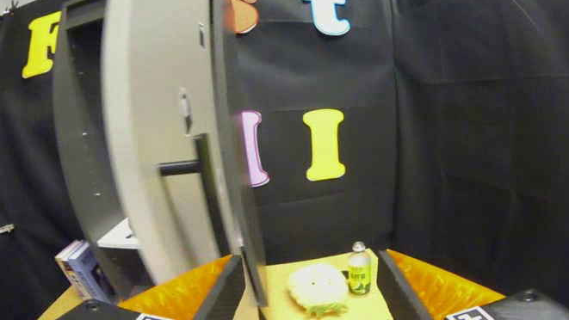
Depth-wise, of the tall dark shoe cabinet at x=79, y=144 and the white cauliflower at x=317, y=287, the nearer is the tall dark shoe cabinet.
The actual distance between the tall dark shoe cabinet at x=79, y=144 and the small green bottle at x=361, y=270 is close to 80.3 centimetres.
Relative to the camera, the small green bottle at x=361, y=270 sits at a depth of 70.5 centimetres.
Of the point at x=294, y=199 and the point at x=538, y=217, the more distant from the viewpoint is the point at x=294, y=199.
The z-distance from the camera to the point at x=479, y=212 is 79.6 centimetres.
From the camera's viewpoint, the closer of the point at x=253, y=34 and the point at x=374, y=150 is the point at x=253, y=34.
